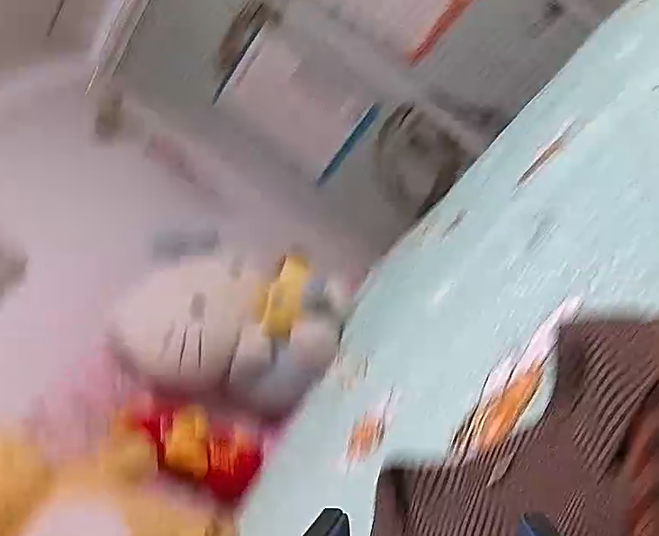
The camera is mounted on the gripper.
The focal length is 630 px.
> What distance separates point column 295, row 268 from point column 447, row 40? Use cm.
about 126.0 centimetres
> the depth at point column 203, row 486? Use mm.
about 1318 millimetres
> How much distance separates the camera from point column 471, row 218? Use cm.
about 107.6 centimetres
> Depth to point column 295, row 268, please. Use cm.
about 161.5 centimetres
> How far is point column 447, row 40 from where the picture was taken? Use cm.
about 234.0 centimetres
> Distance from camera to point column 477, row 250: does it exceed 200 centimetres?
no
